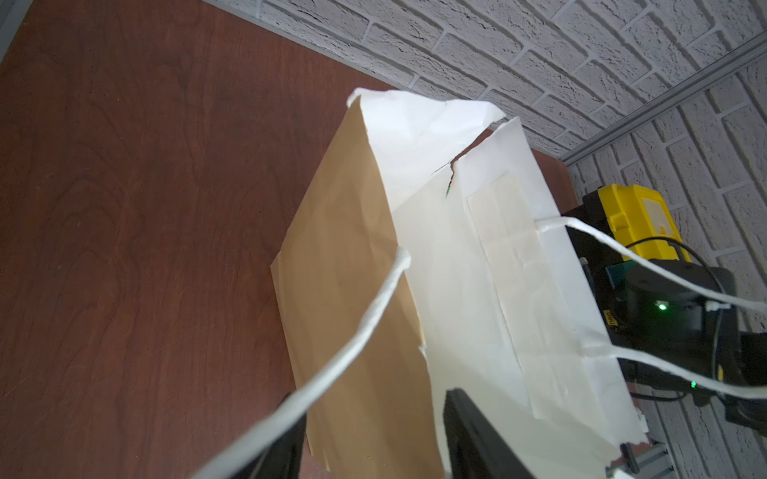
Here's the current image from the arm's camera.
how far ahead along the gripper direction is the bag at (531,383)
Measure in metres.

0.064 m.

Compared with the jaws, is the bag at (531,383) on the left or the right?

Right.

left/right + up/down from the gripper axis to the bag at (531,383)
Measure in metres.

Right 0.107 m, down 0.077 m.

